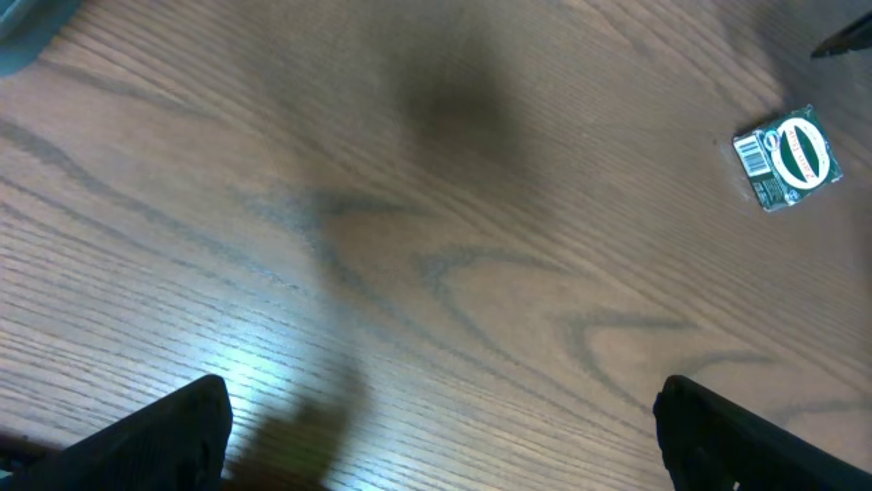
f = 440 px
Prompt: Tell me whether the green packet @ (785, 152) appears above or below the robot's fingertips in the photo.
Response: above

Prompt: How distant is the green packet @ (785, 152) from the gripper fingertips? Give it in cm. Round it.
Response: 37

